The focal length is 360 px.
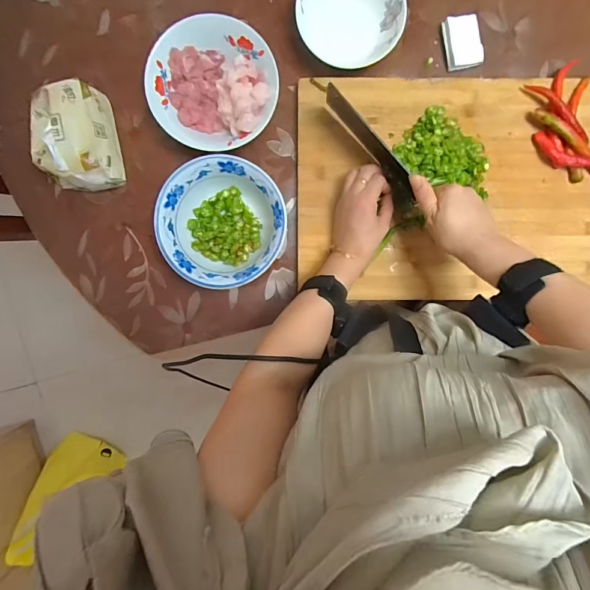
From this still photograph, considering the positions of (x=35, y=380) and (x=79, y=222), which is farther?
(x=35, y=380)

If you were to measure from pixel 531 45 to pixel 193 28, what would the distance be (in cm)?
48.9

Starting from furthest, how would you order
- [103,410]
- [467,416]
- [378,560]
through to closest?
[103,410], [467,416], [378,560]

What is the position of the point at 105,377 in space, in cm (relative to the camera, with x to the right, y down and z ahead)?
(-106.8, 46.5, 205.3)

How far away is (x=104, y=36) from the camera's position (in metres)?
0.549

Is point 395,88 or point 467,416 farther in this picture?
point 395,88

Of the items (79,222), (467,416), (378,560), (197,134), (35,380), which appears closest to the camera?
(378,560)

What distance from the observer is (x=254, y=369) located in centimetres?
37.2

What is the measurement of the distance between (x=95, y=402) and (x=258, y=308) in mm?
1864

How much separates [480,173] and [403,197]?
0.393 feet

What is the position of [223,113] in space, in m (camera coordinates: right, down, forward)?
(-0.101, -0.255, 0.512)

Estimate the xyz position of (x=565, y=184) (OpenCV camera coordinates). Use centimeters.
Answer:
(40.1, -16.4, 54.1)

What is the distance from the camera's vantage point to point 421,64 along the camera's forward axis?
540 mm

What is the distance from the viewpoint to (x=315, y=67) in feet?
1.762

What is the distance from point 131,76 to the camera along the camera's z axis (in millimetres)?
544

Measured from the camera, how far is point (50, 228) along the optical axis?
57.7 cm

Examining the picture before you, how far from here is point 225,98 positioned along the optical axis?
0.506 metres

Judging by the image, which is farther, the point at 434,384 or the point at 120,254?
the point at 120,254

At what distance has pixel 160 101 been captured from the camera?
500 mm

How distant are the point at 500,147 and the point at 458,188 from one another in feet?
0.529

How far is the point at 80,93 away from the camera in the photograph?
48.1cm

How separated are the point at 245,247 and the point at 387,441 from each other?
1.313ft

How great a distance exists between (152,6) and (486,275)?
0.603 meters
